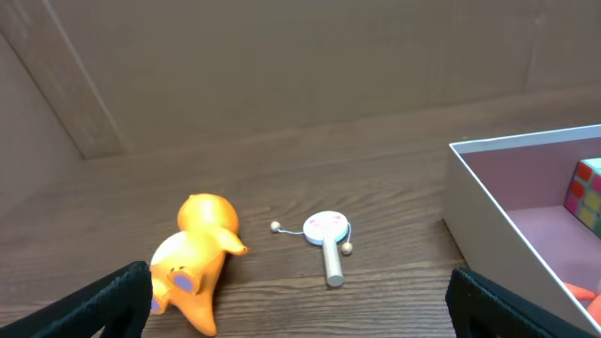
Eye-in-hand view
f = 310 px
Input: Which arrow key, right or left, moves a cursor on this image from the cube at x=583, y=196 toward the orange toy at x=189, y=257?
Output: Left
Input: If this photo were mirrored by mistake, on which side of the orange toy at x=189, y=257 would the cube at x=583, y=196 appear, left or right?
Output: Left
